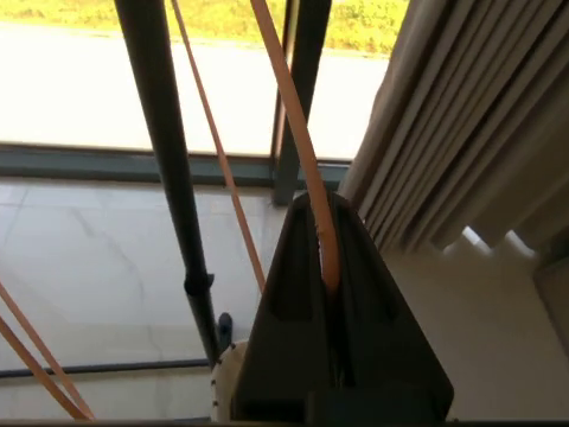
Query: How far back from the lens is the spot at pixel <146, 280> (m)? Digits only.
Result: 1.017
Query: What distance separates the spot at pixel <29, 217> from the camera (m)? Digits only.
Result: 1.036
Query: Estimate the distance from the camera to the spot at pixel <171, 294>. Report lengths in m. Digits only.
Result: 1.015
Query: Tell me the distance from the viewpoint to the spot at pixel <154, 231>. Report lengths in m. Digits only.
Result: 1.066
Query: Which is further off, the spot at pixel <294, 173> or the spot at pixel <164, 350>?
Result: spot at pixel <294, 173>
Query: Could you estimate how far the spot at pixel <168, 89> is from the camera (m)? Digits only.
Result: 0.291
